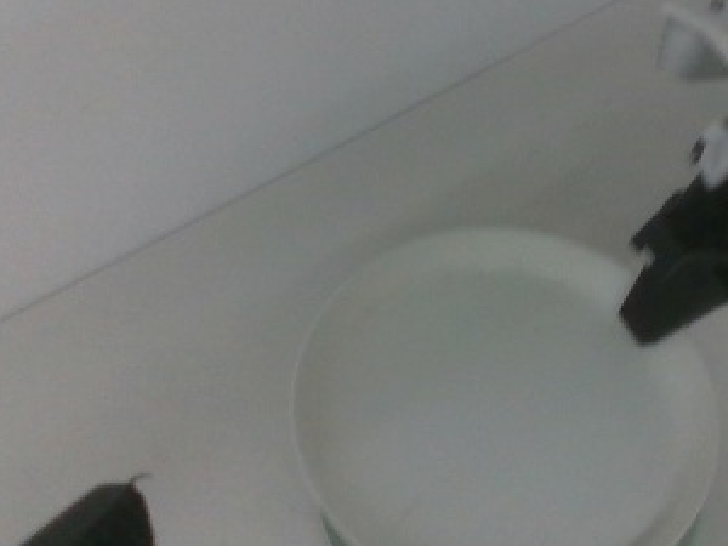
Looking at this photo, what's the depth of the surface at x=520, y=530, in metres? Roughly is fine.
Somewhere near 0.52 m.
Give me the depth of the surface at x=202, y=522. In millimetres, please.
558 mm.
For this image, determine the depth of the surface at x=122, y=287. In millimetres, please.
I'd estimate 677 mm.
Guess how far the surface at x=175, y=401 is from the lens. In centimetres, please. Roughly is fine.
Depth: 61 cm.
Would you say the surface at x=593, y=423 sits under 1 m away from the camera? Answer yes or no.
yes
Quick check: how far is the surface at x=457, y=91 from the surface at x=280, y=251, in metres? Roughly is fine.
0.18 m or so.
